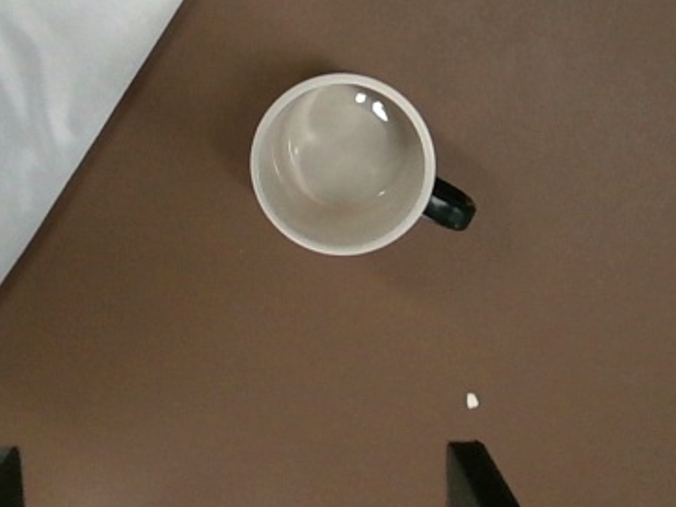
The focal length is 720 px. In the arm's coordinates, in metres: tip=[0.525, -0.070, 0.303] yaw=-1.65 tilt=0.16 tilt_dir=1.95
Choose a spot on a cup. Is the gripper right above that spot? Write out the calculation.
Cup: pixel (343, 159)
Where the gripper would land: (330, 196)
Gap right in the picture ~ 0.009 m
Gap up in the picture ~ 0.024 m
Picture right, in the arm's axes = (cos(yaw), sin(yaw)) = (cos(-1.65), sin(-1.65)) = (-0.079, -0.997)
Picture up, in the arm's axes = (-sin(yaw), cos(yaw)) = (0.997, -0.079)
Move = gap right * picture right + gap up * picture up = 0.009 * (-0.079, -0.997) + 0.024 * (0.997, -0.079) = (0.023, -0.011) m
Target = tip + move = (0.525, -0.070) + (0.023, -0.011) = (0.548, -0.081) m
Distance to move = sqrt(0.023**2 + (-0.011)**2) = 0.025 m
Lined up (within 0.02 m)? 0.025 >= 0.02, so no
